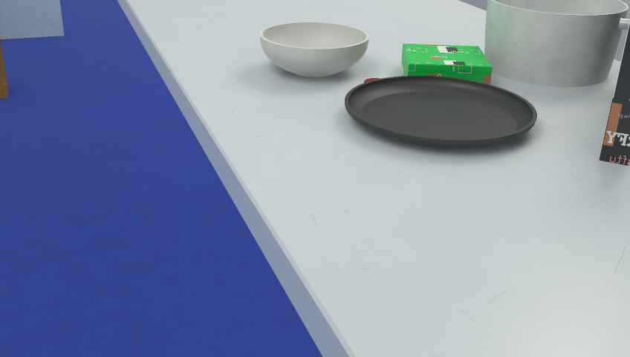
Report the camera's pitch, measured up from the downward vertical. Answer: Roughly 64 degrees
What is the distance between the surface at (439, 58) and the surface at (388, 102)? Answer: Roughly 96 millimeters
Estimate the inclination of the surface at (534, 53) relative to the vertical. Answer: Roughly 5 degrees
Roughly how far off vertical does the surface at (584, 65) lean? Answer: Roughly 5 degrees
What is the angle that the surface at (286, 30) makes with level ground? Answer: Roughly 82 degrees
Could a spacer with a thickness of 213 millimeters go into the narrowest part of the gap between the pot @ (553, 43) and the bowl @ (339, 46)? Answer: No
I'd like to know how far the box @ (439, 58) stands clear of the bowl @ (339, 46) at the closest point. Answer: Roughly 39 millimeters
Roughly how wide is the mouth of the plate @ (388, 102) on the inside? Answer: Roughly 160 millimeters
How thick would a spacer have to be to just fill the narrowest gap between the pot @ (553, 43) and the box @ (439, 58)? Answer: Roughly 11 millimeters
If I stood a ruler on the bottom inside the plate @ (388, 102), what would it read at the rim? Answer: Roughly 12 millimeters
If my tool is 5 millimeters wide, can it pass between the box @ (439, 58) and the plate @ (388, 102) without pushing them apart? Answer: No
